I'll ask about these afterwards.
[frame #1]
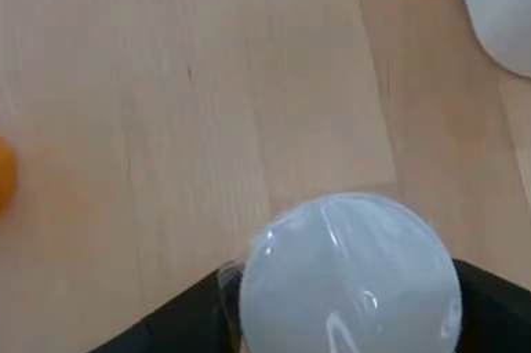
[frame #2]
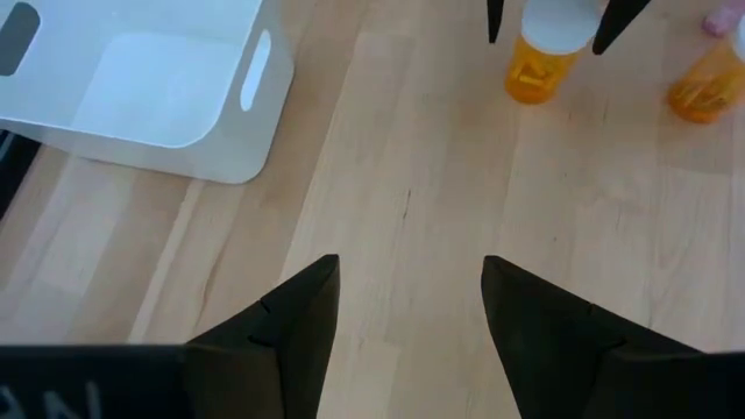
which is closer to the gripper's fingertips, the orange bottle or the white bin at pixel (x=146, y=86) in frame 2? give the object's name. The orange bottle.
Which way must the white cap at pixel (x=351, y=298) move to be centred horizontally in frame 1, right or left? Left.
